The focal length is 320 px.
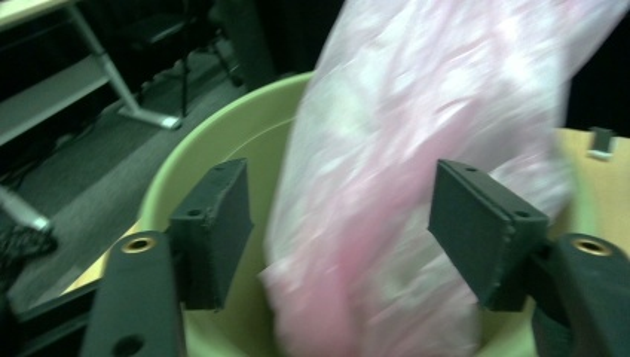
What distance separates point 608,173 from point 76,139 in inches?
89.38

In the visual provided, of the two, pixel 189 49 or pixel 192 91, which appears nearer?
pixel 189 49

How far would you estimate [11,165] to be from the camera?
161.8 cm

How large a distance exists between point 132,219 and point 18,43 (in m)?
0.991

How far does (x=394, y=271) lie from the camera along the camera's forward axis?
0.402 feet

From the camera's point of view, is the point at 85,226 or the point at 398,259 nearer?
the point at 398,259

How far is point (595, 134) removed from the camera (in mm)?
428

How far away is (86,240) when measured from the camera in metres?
1.307

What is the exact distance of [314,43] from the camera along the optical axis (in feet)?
4.643

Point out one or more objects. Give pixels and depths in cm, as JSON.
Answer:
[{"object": "bin", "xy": [225, 142], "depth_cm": 23.0}, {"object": "bag", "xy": [416, 185], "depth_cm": 11.9}]

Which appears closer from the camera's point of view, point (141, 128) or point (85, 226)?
point (85, 226)

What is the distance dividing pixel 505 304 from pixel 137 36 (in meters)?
2.005

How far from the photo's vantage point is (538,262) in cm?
6.9

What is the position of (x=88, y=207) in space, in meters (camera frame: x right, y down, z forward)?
(-1.020, 0.130, 1.440)

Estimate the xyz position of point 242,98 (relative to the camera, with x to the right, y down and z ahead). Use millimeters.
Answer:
(-52, -58, 235)

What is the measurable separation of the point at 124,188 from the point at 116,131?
1.718 ft

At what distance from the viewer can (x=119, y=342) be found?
0.154 feet

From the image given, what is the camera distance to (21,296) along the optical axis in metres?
1.155
